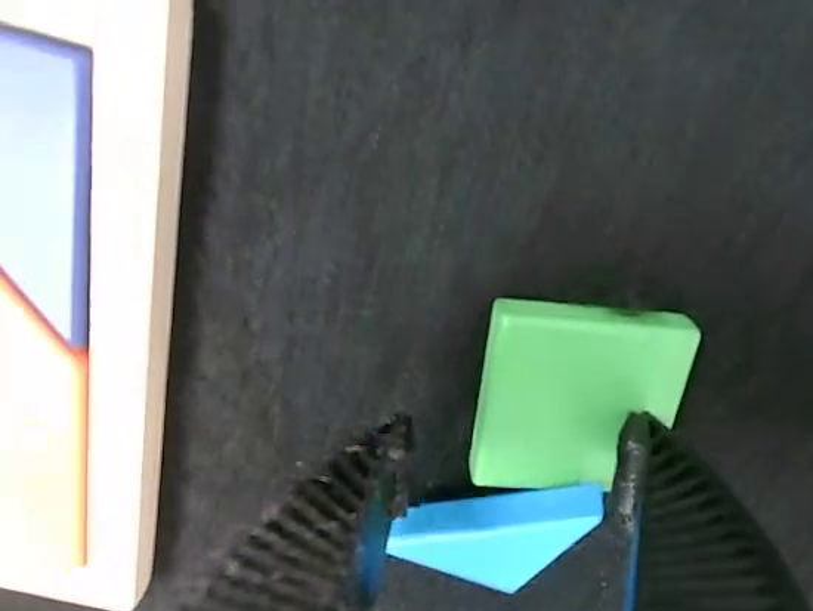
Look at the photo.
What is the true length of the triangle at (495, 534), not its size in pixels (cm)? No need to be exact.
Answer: It's about 4 centimetres long.
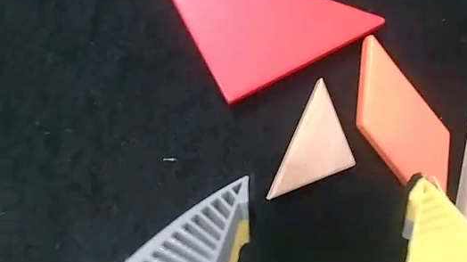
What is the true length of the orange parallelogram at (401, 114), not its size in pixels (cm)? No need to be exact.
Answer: It's about 5 centimetres long.
